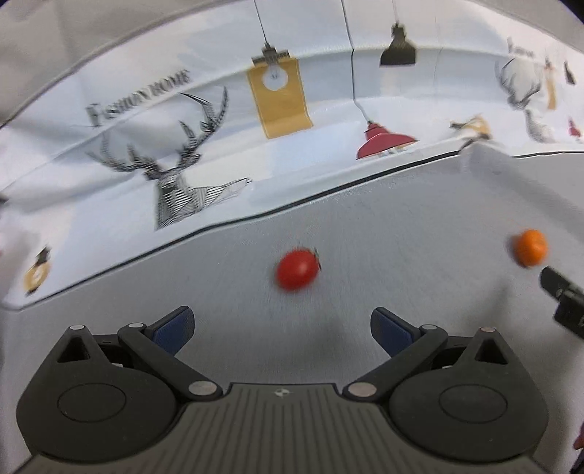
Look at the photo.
<question>I'd like the distance from the camera to the surface at x=318, y=179. (Unit: m) Just the number.</question>
<answer>0.267</answer>
<question>Does the surface at x=459, y=191 fall at a range of less than 0.2 m from the camera?</question>
<answer>no</answer>
<question>Looking at this photo, what's the depth of the surface at x=470, y=175? (Unit: m) Just the number.</question>
<answer>0.245</answer>
<question>Out of the surface at x=198, y=156 and the surface at x=81, y=285, which is closer in?</question>
<answer>surface at x=81, y=285</answer>
<question>Find the depth of the surface at x=260, y=215. (Unit: m) Just the number.</question>
<answer>0.255</answer>
<question>Please tell me the depth of the surface at x=206, y=185 as seen from the camera. (Unit: m) Just the number.</question>
<answer>0.287</answer>
